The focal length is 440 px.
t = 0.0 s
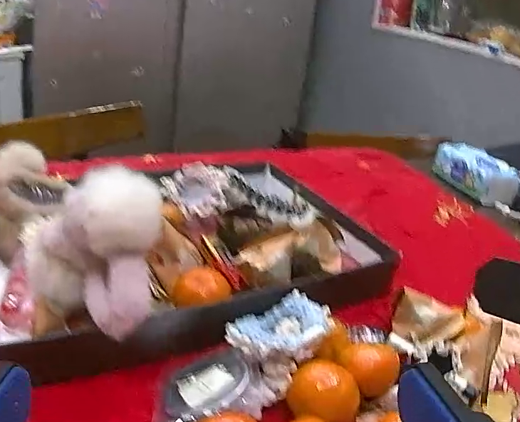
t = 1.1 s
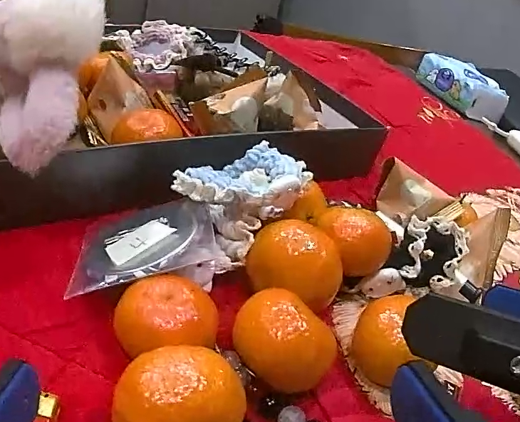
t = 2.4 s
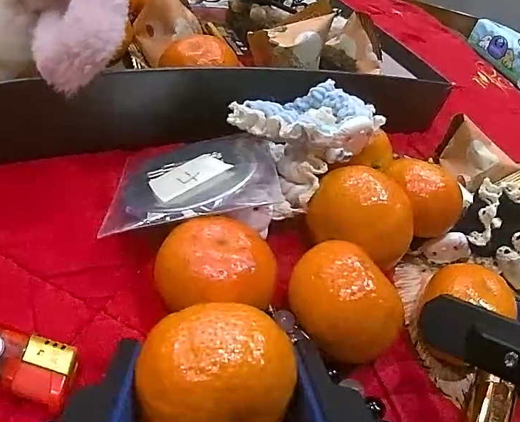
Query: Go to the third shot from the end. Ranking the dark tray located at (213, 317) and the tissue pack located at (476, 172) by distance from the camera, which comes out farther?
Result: The tissue pack
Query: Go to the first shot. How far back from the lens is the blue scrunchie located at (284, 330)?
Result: 24.8 cm
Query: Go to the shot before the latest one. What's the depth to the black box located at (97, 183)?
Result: 19.4 cm
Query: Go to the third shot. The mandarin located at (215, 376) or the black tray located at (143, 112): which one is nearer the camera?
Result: The mandarin
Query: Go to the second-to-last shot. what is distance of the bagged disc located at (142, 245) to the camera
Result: 16.9 cm
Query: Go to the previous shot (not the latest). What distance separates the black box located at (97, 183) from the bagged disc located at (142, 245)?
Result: 4.7 cm
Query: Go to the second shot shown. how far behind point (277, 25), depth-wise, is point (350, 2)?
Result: 48.0 cm
